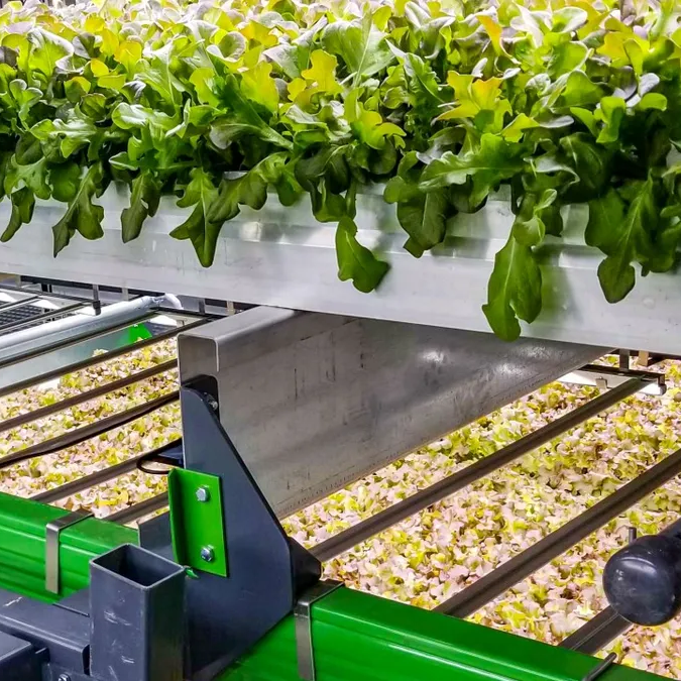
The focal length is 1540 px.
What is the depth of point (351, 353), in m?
1.271
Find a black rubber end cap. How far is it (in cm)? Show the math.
Position in the image: (645, 582)
Opposite edges: (639, 540), (652, 625)
Apparent span = sqrt((652 - 639)**2 + (625 - 540)**2) = 86 px
Actual span ~ 5.2 cm
Distance from the camera = focal length * actual span / apparent span = 1540 * 5.2 / 86 = 93.1 cm
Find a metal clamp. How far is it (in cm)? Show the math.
Position in the image: (55, 548)
Opposite edges: (44, 588), (70, 513)
Apparent span = sqrt((70 - 44)**2 + (588 - 513)**2) = 79 px
Actual span ~ 6.5 cm
Distance from the camera = focal length * actual span / apparent span = 1540 * 6.5 / 79 = 126.7 cm
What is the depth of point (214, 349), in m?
1.128
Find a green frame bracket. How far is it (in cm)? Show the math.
Position in the image: (197, 522)
Opposite edges: (186, 469), (208, 573)
Apparent span = sqrt((208 - 186)**2 + (573 - 469)**2) = 106 px
Actual span ~ 8.1 cm
Distance from the camera = focal length * actual span / apparent span = 1540 * 8.1 / 106 = 117.7 cm
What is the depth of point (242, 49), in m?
1.205
